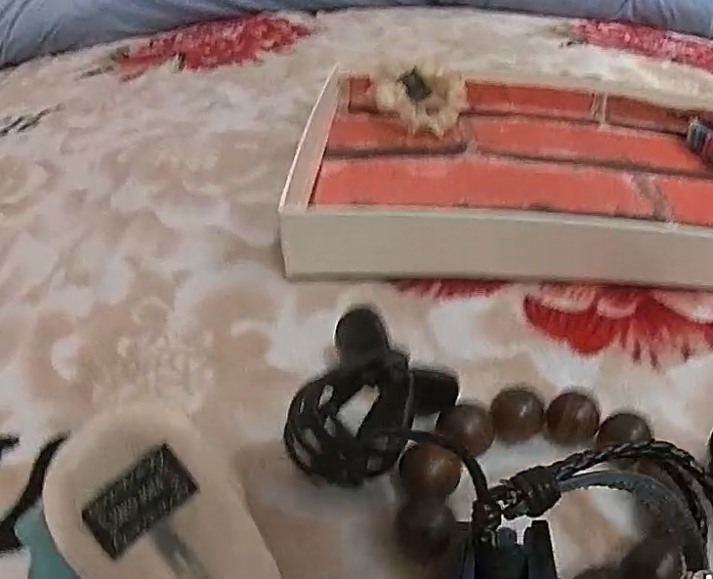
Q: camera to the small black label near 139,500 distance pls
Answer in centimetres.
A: 15.0
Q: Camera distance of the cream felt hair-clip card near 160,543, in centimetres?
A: 14.8
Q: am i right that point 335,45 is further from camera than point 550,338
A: Yes.
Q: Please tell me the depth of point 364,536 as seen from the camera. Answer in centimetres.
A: 17.2
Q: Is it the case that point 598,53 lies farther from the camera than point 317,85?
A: Yes.
